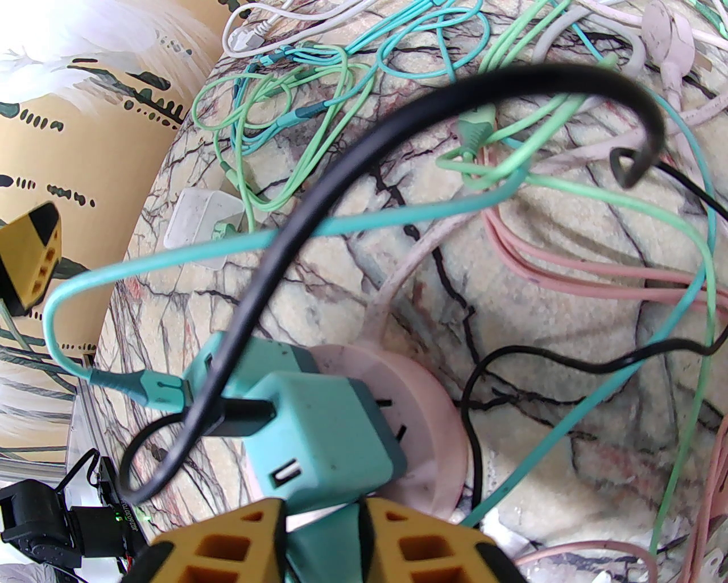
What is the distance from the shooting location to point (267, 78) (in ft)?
0.947

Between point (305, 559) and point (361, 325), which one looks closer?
point (305, 559)

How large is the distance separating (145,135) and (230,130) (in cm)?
22.7

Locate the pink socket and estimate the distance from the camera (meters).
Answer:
(424,410), 0.119 meters

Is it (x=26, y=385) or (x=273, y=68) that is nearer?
(x=273, y=68)

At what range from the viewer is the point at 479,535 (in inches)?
2.44

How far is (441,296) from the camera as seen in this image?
0.157 meters

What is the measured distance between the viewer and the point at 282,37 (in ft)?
1.018

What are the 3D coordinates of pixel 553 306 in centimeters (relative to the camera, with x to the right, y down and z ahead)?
(8.4, 0.4, 12.4)

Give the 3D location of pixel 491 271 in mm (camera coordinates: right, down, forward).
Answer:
(66, -10, 144)

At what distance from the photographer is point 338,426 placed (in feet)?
0.344

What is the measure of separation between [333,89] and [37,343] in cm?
55.6

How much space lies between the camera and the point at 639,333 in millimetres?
99

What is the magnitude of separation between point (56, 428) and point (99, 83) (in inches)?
22.92

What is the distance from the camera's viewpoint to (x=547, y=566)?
0.314 ft

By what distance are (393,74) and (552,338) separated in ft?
0.544

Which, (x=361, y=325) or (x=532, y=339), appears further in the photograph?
(x=361, y=325)

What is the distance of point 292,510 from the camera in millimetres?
89
